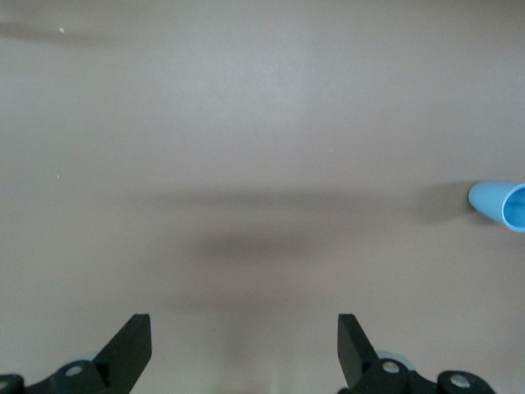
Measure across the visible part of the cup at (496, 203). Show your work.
Real span ≈ 7.4 cm
Opposite edges: (496, 180), (496, 221)
Apparent span = 221 - 180 = 41 px
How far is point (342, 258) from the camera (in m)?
0.629
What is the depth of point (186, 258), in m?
0.618
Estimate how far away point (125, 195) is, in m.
0.586
